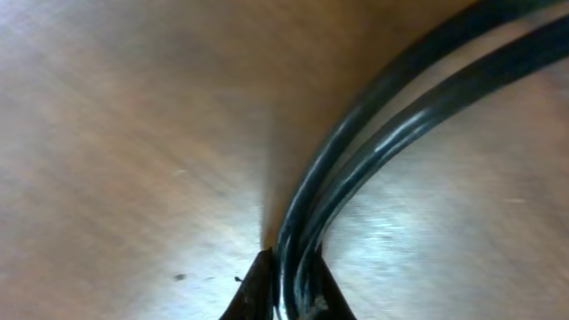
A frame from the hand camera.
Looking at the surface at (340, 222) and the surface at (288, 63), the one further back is the surface at (340, 222).
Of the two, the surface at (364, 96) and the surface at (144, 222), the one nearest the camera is the surface at (364, 96).
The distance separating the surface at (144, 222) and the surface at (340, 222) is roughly 6 centimeters.
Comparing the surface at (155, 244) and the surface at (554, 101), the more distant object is the surface at (155, 244).
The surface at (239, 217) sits 9 centimeters from the camera.
